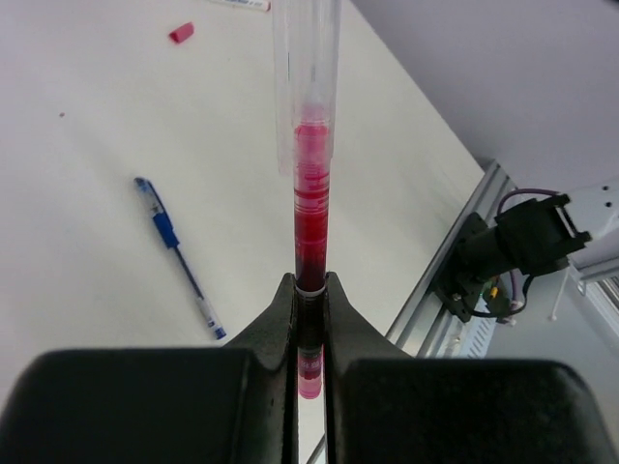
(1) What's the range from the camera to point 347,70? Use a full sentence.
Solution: Along the camera's viewing axis, point 347,70 is 577 millimetres out.
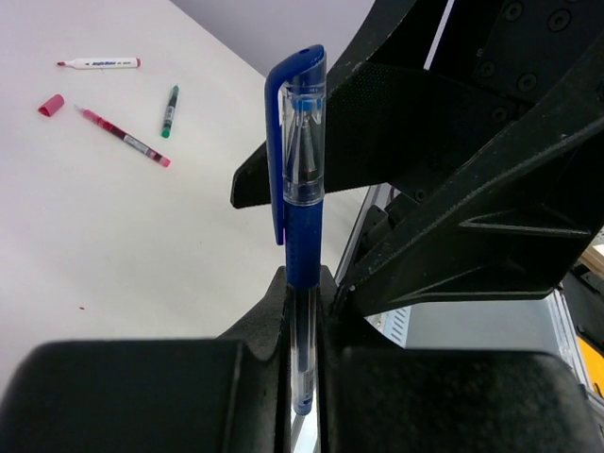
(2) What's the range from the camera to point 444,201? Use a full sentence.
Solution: Along the camera's viewing axis, point 444,201 is 85 millimetres out.
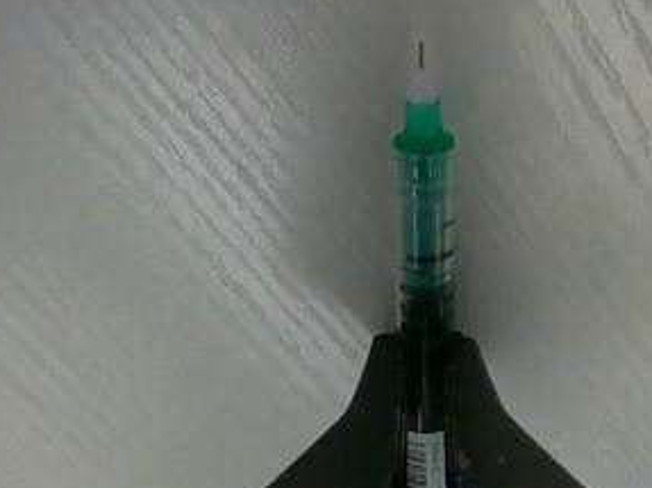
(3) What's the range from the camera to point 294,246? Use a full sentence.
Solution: Along the camera's viewing axis, point 294,246 is 147 millimetres out.
